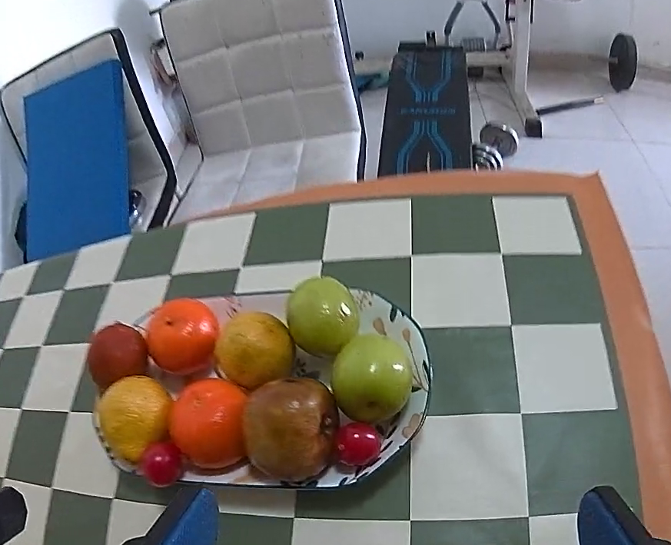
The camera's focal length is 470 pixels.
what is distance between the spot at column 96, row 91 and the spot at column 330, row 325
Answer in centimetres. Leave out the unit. 92.2
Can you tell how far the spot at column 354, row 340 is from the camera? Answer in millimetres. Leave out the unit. 304
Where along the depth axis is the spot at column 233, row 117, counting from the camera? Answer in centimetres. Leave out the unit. 106.6
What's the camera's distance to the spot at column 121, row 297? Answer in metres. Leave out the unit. 0.459
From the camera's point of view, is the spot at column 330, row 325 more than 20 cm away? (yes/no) yes
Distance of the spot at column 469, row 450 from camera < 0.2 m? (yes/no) no
